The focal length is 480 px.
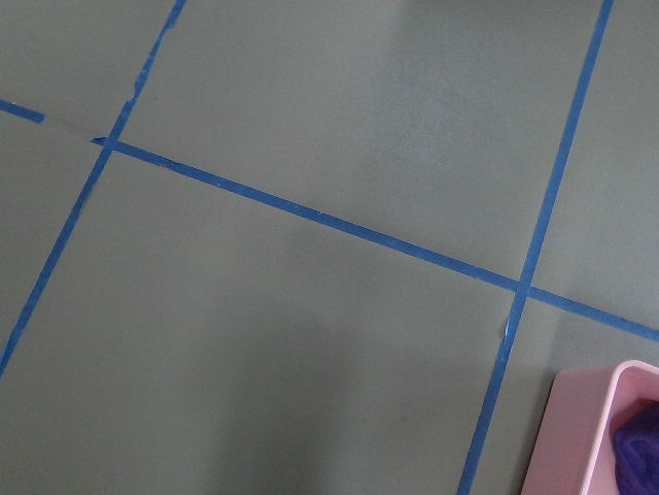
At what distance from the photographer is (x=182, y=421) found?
15.82 inches

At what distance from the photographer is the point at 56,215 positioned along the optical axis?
0.438 m

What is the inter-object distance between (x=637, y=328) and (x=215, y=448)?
14.72 inches

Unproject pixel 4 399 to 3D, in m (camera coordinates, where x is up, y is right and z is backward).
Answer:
(-0.132, -0.280, -0.407)

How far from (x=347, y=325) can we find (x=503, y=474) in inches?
6.88

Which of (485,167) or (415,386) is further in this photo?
(485,167)

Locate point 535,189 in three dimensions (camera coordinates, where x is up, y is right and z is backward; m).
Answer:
(0.052, 0.187, -0.434)

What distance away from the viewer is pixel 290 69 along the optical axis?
0.461 m

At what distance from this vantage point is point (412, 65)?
460 millimetres

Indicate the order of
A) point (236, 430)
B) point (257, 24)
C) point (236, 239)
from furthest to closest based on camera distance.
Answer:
point (257, 24)
point (236, 239)
point (236, 430)

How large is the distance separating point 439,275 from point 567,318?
11.5 centimetres

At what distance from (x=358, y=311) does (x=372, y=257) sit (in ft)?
0.164

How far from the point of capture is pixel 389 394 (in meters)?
0.403

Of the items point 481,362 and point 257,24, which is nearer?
point 481,362

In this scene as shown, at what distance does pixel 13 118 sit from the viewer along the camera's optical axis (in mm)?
457

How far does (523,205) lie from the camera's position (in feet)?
1.414

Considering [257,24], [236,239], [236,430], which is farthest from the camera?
[257,24]

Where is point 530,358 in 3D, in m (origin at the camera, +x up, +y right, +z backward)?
(-0.096, 0.171, -0.406)

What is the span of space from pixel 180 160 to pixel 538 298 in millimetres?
346

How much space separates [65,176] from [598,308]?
49.6 centimetres

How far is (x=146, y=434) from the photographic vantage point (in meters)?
0.400

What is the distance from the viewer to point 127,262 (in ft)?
1.406

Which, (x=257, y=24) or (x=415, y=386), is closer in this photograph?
(x=415, y=386)
